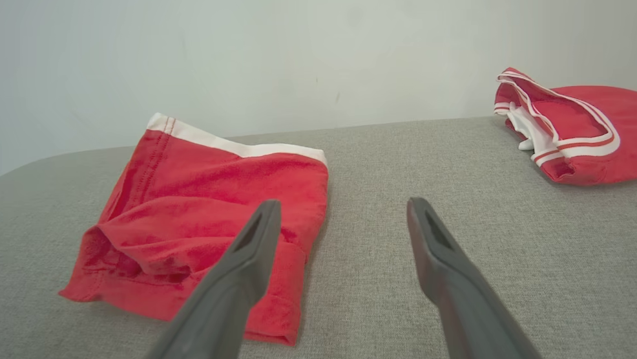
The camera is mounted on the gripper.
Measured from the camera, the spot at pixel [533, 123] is 0.31 meters away.
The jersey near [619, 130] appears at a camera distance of 0.26 meters.
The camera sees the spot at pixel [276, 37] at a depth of 0.59 meters.
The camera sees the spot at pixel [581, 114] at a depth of 0.29 meters.
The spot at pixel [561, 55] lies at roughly 0.50 meters from the camera.
